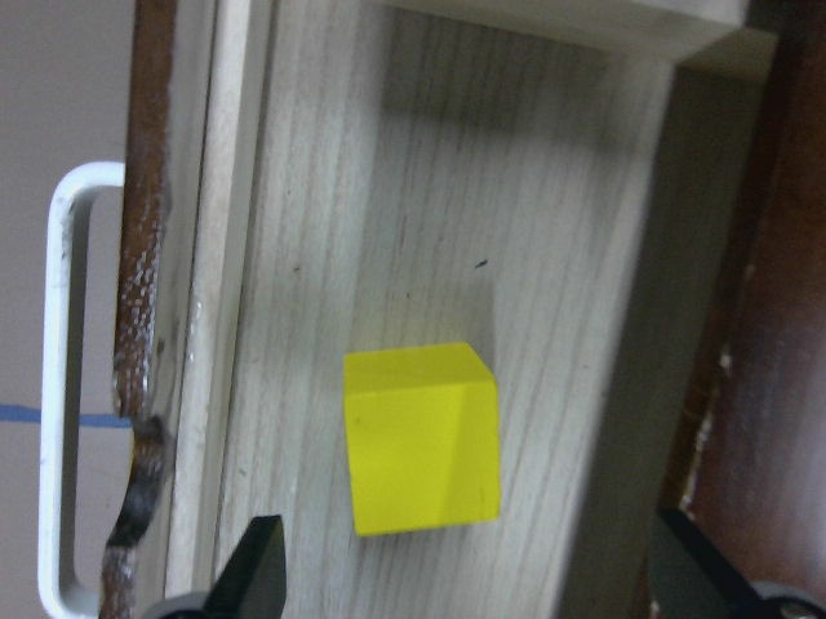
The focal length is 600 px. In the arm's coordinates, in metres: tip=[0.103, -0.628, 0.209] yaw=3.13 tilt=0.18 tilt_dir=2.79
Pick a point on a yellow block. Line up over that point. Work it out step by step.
Yellow block: at (420, 405)
Going straight down, the gripper lands at: (436, 469)
Error right in the image ≈ -0.005 m
Error up in the image ≈ 0.023 m
Image right, in the arm's axes = (cos(yaw), sin(yaw)) = (cos(3.13), sin(3.13)) = (-1.000, 0.012)
Image up, in the arm's axes = (-sin(yaw), cos(yaw)) = (-0.012, -1.000)
Move = error right × image right + error up × image up = -0.005 × (-1.000, 0.012) + 0.023 × (-0.012, -1.000) = (0.005, -0.023) m
Target = tip + move = (0.103, -0.628) + (0.005, -0.023) = (0.108, -0.651) m
Length of the move = √(0.005² + (-0.023)²) = 0.024 m
Lined up already (within 0.02 m)? 0.024 ≥ 0.02, so no
